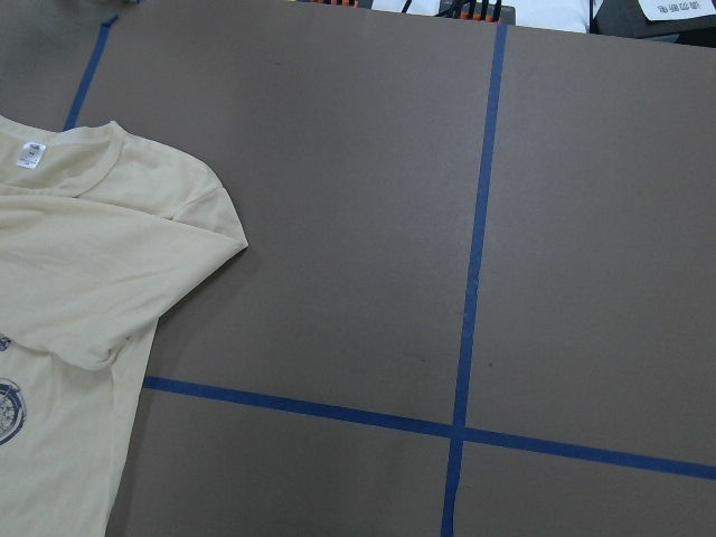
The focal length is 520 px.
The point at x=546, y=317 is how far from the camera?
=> approx. 43.1 centimeters
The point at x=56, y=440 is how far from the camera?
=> approx. 40.9 centimeters
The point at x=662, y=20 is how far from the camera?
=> approx. 55.9 centimeters
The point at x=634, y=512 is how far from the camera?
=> approx. 38.5 centimeters
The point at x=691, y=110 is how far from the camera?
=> approx. 48.9 centimeters
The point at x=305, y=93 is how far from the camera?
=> approx. 50.3 centimeters
